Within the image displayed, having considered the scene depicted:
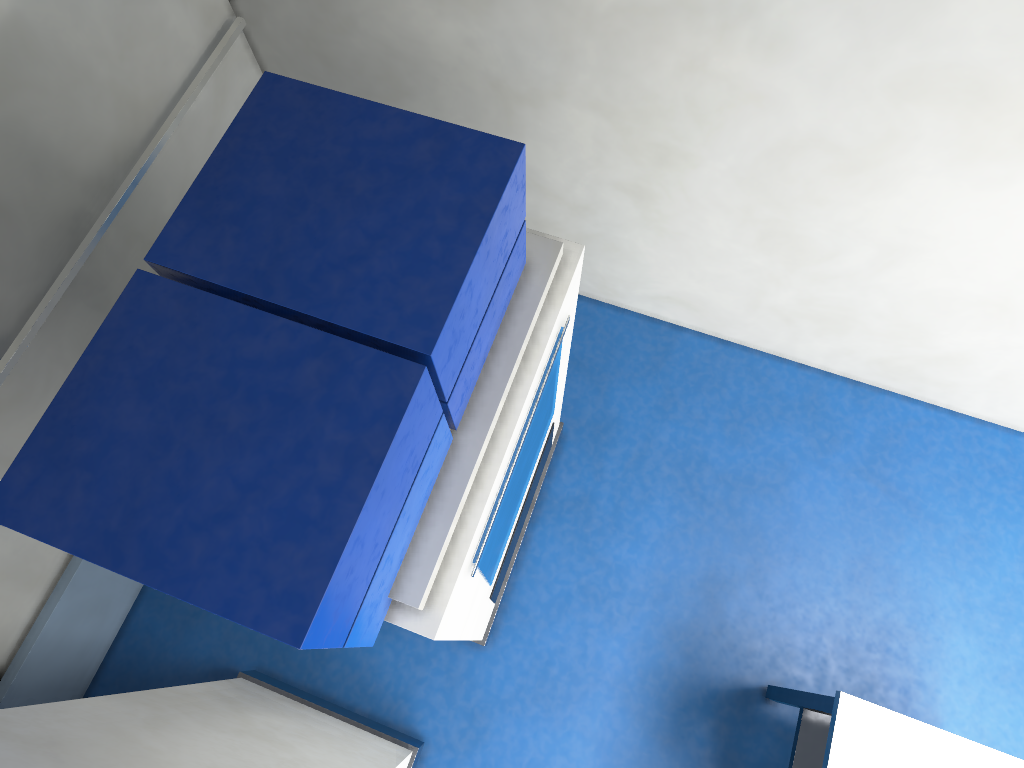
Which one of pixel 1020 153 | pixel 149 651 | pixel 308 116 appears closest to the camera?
pixel 308 116

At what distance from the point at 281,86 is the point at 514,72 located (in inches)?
52.51

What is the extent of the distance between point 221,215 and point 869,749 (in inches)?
102.79

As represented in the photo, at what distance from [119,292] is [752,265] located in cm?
271.7

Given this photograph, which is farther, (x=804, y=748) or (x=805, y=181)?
(x=804, y=748)

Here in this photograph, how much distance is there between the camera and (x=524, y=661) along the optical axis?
3193mm

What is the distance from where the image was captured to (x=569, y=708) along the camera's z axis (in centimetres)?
311.6

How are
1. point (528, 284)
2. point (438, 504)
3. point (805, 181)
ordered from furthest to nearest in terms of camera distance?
point (805, 181) > point (528, 284) > point (438, 504)

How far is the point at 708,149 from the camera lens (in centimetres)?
253.7

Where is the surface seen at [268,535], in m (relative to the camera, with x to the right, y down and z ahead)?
(-0.396, 0.246, 1.085)

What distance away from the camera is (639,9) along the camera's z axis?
6.932 ft

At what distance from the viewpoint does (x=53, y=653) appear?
2881 mm

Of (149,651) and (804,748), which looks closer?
(804,748)

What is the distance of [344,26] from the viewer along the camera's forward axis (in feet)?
8.633

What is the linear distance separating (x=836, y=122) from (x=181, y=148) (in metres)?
2.498

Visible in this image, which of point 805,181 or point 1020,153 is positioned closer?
point 1020,153

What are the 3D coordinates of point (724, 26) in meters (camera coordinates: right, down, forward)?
(0.657, -1.105, 2.063)

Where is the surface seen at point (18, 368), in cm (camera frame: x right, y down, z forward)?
(-172.7, -5.4, 233.7)

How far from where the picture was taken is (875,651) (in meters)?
3.175

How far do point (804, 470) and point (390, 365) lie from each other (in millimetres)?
2934

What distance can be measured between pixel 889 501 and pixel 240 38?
3782 millimetres

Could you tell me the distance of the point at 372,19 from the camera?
254.7 centimetres

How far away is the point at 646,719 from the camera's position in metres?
3.093
